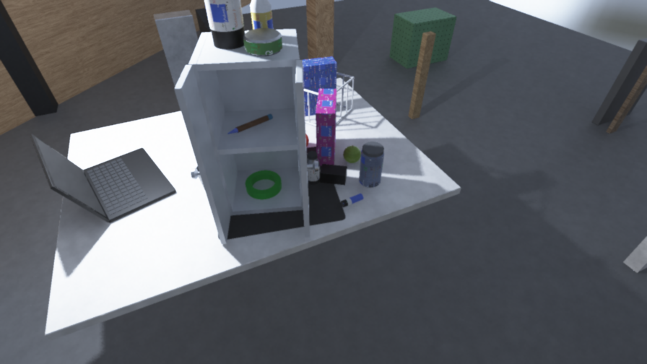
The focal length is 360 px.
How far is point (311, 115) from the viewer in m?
1.498

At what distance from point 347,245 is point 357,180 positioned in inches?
34.29

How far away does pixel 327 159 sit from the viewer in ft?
4.034

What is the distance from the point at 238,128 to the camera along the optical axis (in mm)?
964

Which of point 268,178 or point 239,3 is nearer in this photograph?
point 239,3

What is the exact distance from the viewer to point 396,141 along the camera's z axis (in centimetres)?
136.0

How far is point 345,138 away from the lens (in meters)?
1.375

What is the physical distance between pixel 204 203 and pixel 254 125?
1.022ft

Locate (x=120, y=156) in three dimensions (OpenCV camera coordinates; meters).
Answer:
(-0.721, -0.091, 1.276)

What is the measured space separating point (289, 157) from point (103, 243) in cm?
58.9

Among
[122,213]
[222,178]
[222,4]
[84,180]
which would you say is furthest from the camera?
[84,180]

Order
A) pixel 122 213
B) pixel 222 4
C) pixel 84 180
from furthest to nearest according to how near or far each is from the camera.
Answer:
pixel 84 180, pixel 122 213, pixel 222 4

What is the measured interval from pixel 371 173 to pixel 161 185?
2.214 ft

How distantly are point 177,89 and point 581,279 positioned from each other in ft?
6.766

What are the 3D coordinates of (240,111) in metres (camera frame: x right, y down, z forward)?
(-0.245, -0.207, 1.056)

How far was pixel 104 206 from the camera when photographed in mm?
1088

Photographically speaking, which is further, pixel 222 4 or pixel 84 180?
pixel 84 180

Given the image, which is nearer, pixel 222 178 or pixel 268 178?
pixel 222 178

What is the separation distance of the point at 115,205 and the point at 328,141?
684 mm

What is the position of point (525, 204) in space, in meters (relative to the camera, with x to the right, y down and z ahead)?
(1.246, 0.140, 2.220)

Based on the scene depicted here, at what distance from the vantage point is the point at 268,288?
1.790m

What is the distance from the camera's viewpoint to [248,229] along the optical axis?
1.034 metres

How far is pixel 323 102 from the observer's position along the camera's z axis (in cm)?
115.7
